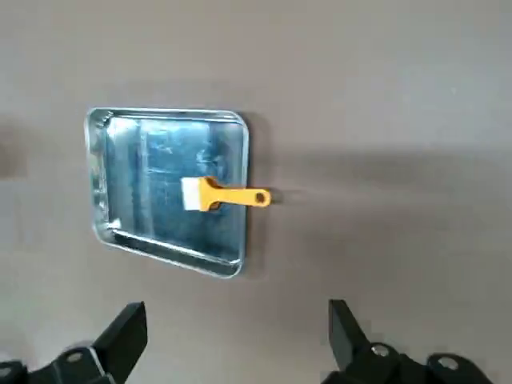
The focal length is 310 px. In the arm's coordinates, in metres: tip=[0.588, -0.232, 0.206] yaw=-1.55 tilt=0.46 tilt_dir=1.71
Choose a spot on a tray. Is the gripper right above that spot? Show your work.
Tray: at (141, 150)
Where the gripper would land: (332, 214)
Offset right in the image ≈ -0.271 m
Offset up in the image ≈ 0.069 m
Image right, in the arm's axes = (cos(yaw), sin(yaw)) = (cos(-1.55), sin(-1.55)) = (0.021, -1.000)
Image up, in the arm's axes = (-sin(yaw), cos(yaw)) = (1.000, 0.021)
Move = offset right * image right + offset up * image up = -0.271 * (0.021, -1.000) + 0.069 * (1.000, 0.021) = (0.063, 0.272) m
Goal = tip + move = (0.588, -0.232) + (0.063, 0.272) = (0.651, 0.040) m
Distance to move = sqrt(0.063^2 + 0.272^2) = 0.279 m
Lined up (within 0.02 m)? 0.279 >= 0.02, so no
